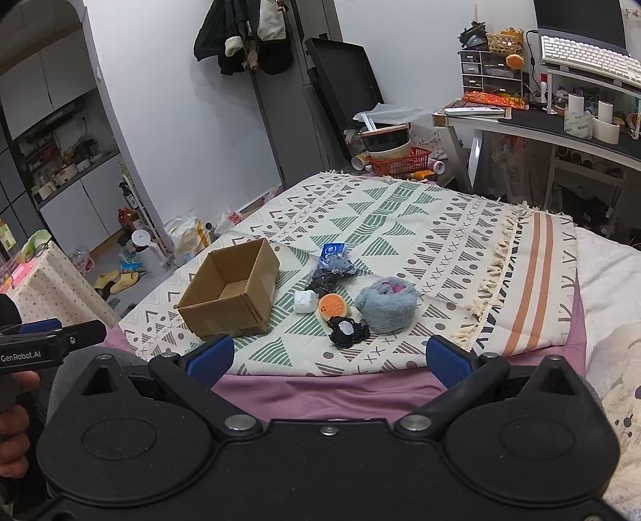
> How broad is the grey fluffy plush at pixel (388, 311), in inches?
approximately 3.7 inches
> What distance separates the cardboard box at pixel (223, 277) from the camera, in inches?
approximately 27.5 inches
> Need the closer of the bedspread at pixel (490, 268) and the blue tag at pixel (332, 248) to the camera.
the bedspread
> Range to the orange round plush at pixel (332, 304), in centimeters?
approximately 51.5 centimeters
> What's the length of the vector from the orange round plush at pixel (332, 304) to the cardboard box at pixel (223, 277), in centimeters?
approximately 32.1 centimeters
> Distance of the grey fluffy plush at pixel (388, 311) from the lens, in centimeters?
approximately 44.8 centimeters
